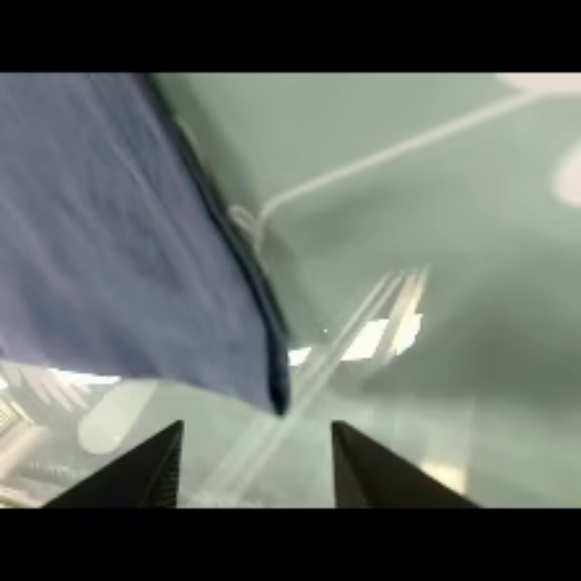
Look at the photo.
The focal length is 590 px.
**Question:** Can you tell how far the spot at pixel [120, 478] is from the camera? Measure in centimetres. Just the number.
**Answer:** 14.4

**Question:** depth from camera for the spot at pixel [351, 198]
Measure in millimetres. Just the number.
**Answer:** 144

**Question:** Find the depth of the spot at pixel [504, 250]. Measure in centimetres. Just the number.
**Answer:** 13.0

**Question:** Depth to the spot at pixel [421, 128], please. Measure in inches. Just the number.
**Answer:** 4.8

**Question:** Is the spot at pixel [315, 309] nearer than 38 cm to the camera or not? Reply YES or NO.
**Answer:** YES

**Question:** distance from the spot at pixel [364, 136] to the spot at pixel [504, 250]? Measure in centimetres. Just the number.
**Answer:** 3.9

